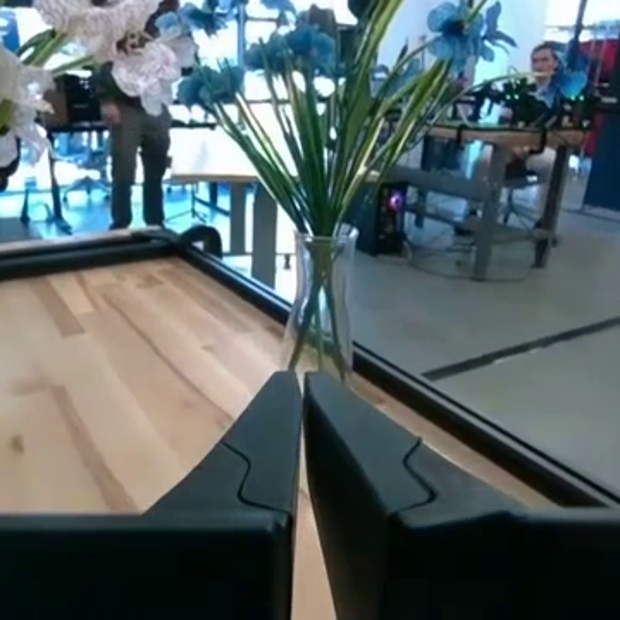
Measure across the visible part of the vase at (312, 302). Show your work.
Physical size: about 4.1 cm
Edges: (292, 302), (348, 304)
Apparent size = sqrt((348 - 292)^2 + (304 - 302)^2) = 56 px
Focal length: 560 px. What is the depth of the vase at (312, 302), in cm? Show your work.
Distance from the camera = focal length * physical size / apparent size = 560 * 4.1 / 56 = 41.0 cm
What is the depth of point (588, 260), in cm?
361.8
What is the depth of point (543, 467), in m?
0.350
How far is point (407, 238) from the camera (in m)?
3.874
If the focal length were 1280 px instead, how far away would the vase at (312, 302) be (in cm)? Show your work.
Distance from the camera = focal length * physical size / apparent size = 1280 * 4.1 / 56 = 93.7 cm
